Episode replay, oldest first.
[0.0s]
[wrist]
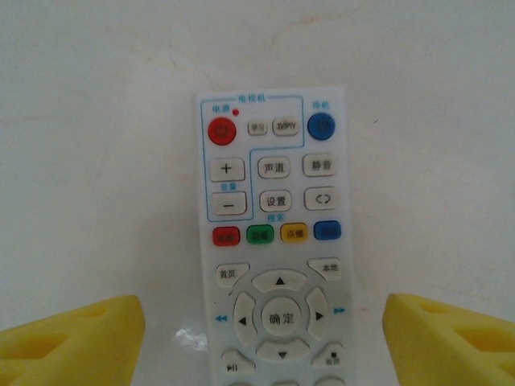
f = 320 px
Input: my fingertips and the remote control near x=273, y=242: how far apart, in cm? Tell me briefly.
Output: The remote control near x=273, y=242 is 2.0 centimetres away.
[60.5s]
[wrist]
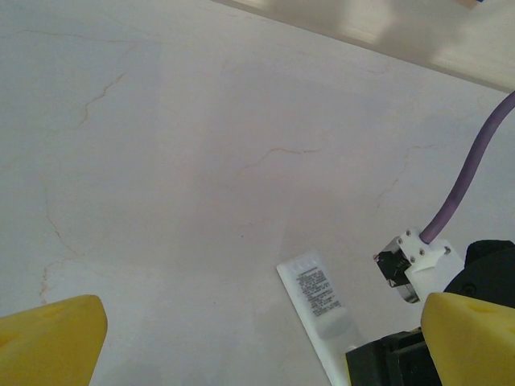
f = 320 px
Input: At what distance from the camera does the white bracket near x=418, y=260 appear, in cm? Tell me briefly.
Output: Roughly 20.0 centimetres.
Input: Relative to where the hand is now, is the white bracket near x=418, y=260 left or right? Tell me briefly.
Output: right
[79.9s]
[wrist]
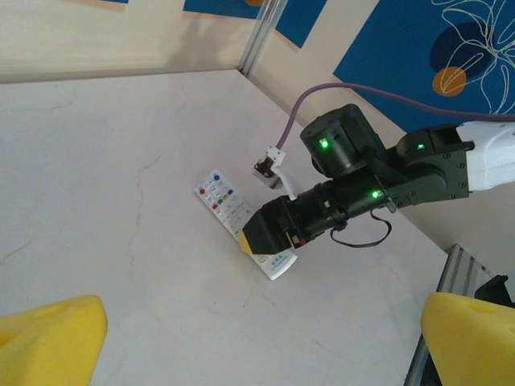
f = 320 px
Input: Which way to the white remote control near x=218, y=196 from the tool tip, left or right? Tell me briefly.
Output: That's left.
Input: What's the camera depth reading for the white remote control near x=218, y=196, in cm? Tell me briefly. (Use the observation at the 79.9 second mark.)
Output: Approximately 49.1 centimetres.
